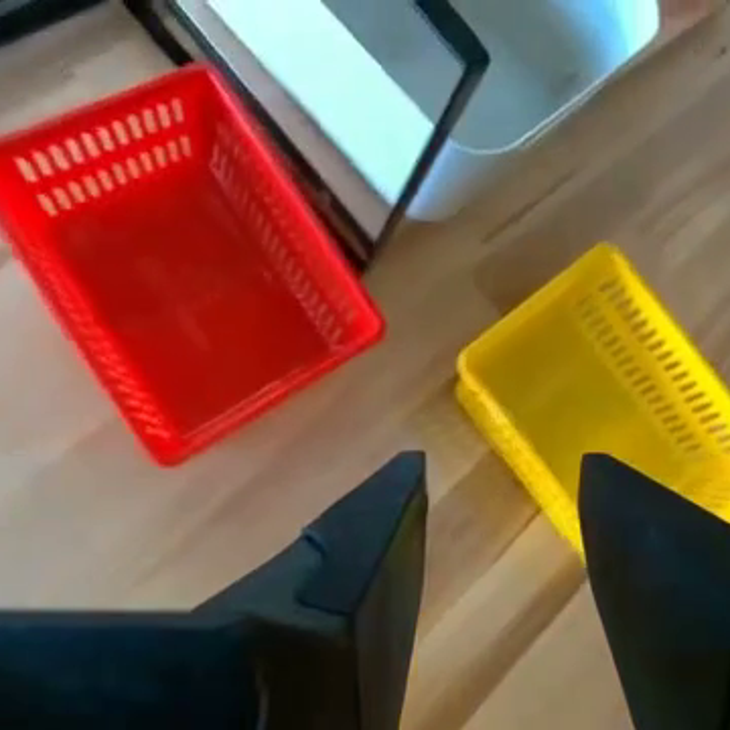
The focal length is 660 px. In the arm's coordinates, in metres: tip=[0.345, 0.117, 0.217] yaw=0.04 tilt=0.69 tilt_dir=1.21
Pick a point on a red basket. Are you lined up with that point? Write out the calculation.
Red basket: pixel (177, 252)
Where the gripper would land if lowered vertically: (334, 533)
Gap right in the image ~ -0.086 m
Gap up in the image ~ 0.137 m
Image right, in the arm's axes = (cos(yaw), sin(yaw)) = (cos(0.04), sin(0.04)) = (0.999, 0.040)
Image up, in the arm's axes = (-sin(yaw), cos(yaw)) = (-0.040, 0.999)
Move = gap right * image right + gap up * image up = -0.086 * (0.999, 0.040) + 0.137 * (-0.040, 0.999) = (-0.091, 0.133) m
Target = tip + move = (0.345, 0.117) + (-0.091, 0.133) = (0.254, 0.250) m
Length of the move = sqrt((-0.091)**2 + 0.133**2) = 0.161 m
Lined up (within 0.02 m)? 0.161 >= 0.02, so no
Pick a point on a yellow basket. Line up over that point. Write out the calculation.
Yellow basket: pixel (587, 378)
Where the gripper would land if lowered vertically: (334, 533)
Gap right in the image ~ 0.142 m
Gap up in the image ~ 0.089 m
Image right, in the arm's axes = (cos(yaw), sin(yaw)) = (cos(0.04), sin(0.04)) = (0.999, 0.040)
Image up, in the arm's axes = (-sin(yaw), cos(yaw)) = (-0.040, 0.999)
Move = gap right * image right + gap up * image up = 0.142 * (0.999, 0.040) + 0.089 * (-0.040, 0.999) = (0.138, 0.095) m
Target = tip + move = (0.345, 0.117) + (0.138, 0.095) = (0.483, 0.212) m
Length of the move = sqrt(0.138**2 + 0.095**2) = 0.168 m
Lined up to begin with (within 0.02 m)? 0.168 >= 0.02, so no
